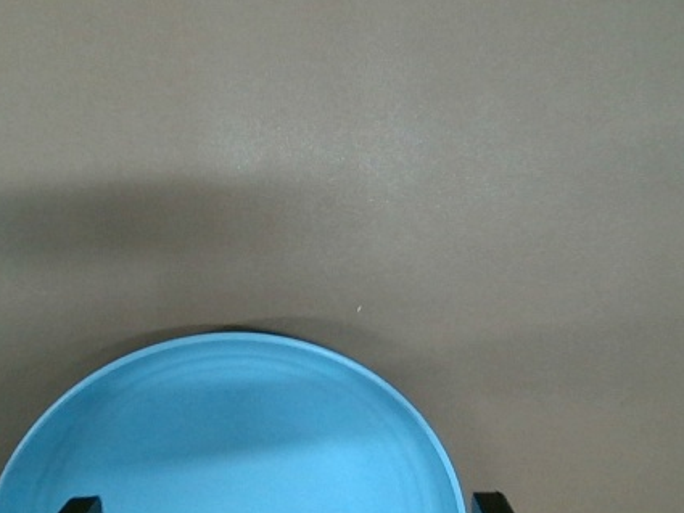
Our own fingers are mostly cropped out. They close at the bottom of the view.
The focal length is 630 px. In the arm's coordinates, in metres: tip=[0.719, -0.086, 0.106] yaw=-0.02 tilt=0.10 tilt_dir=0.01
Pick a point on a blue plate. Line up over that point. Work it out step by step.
Blue plate: pixel (295, 436)
Going straight down, the gripper lands at: (279, 391)
Error right in the picture ~ 0.006 m
Error up in the picture ~ -0.021 m
Picture right, in the arm's axes = (cos(yaw), sin(yaw)) = (cos(-0.02), sin(-0.02)) = (1.000, -0.020)
Picture up, in the arm's axes = (-sin(yaw), cos(yaw)) = (0.020, 1.000)
Move = error right * picture right + error up * picture up = 0.006 * (1.000, -0.020) + (-0.021) * (0.020, 1.000) = (0.006, -0.021) m
Goal = tip + move = (0.719, -0.086) + (0.006, -0.021) = (0.725, -0.107) m
Length of the move = sqrt(0.006**2 + (-0.021)**2) = 0.022 m
Lined up to begin with (within 0.02 m)? 0.022 >= 0.02, so no
